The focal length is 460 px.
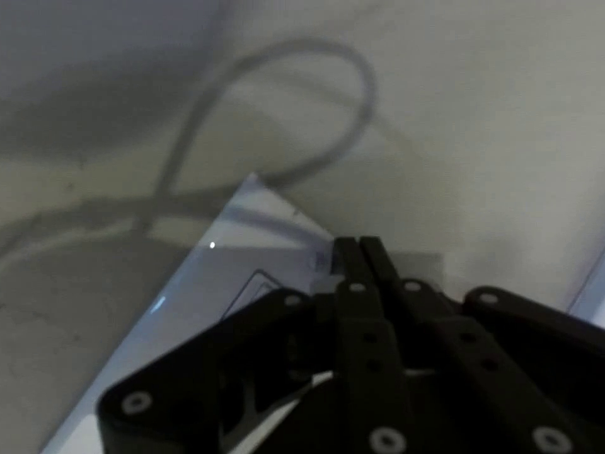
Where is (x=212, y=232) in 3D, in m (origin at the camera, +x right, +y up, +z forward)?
(-0.034, -0.002, 0.172)

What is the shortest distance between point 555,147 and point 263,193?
0.422 ft

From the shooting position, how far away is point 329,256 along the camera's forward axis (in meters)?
0.181

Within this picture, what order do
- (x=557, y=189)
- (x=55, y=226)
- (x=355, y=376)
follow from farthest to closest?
(x=557, y=189) > (x=55, y=226) > (x=355, y=376)

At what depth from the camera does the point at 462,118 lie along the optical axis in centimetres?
19.5

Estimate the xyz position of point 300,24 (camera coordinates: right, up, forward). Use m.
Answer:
(-0.001, 0.077, 0.177)

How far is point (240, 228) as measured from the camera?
6.89 inches

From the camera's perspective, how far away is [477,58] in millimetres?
195

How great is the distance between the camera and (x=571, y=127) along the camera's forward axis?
0.679ft

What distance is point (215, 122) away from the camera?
171 mm

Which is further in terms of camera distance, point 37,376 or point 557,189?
point 557,189

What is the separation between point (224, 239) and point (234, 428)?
82 millimetres

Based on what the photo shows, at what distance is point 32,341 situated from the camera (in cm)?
16.1

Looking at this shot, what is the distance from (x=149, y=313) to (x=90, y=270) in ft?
0.086

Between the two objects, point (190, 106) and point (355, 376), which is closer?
point (355, 376)

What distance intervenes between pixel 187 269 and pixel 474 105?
0.134m

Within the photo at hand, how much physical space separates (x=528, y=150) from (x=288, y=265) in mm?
115

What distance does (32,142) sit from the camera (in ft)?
0.514

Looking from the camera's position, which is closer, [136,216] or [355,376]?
[355,376]

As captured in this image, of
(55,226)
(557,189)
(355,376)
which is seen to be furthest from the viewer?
(557,189)

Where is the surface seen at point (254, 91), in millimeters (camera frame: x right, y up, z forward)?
(-18, 51, 174)

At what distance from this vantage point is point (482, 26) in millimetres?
194

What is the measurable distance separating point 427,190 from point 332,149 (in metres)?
0.044
